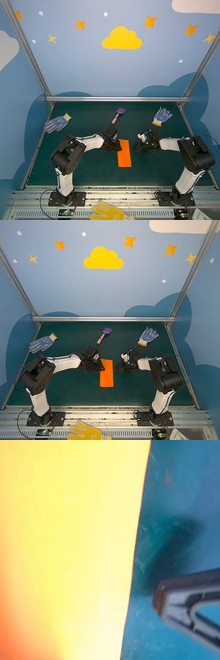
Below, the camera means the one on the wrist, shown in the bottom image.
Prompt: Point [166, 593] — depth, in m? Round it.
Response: 0.15 meters.

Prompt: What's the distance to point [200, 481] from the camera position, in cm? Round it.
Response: 16 centimeters.

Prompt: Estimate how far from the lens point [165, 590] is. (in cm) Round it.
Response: 15 centimeters.

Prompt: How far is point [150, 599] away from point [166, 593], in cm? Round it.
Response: 2 centimeters.

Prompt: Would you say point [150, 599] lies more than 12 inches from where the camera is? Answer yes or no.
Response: No.

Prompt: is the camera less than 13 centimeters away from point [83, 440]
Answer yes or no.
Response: Yes.

